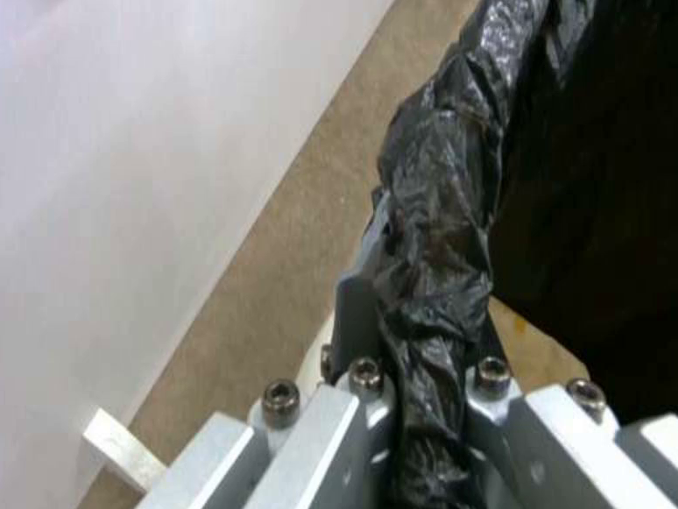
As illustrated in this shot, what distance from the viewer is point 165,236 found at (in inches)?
16.51

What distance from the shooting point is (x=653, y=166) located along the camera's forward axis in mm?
180

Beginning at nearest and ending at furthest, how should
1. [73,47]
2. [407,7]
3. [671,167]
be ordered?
[671,167] < [73,47] < [407,7]

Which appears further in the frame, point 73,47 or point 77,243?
point 77,243

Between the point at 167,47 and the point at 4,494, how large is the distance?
28.2 centimetres

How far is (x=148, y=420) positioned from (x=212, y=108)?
0.293 meters

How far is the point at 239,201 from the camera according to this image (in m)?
0.556

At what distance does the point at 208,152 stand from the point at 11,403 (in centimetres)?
22.4

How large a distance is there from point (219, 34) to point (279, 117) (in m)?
0.207

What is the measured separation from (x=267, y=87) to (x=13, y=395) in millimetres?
333

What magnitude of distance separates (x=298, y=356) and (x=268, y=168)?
20.2 centimetres

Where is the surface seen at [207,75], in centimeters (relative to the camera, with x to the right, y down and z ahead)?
(-11.4, -11.7, 38.1)

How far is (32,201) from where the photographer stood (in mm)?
257

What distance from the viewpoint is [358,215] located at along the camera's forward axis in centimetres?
69.4

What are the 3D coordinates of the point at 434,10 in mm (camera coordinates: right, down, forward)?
(219, -414, 968)

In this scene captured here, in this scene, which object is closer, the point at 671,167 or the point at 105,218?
the point at 671,167

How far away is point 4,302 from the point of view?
265 millimetres

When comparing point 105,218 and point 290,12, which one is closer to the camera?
point 105,218

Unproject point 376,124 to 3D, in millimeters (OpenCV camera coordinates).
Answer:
(69, -177, 783)

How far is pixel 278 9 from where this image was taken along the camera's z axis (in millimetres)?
461

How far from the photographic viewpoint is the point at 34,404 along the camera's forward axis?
1.072ft

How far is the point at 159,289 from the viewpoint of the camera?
1.459 ft

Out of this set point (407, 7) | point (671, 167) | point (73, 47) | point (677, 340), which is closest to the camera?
point (671, 167)
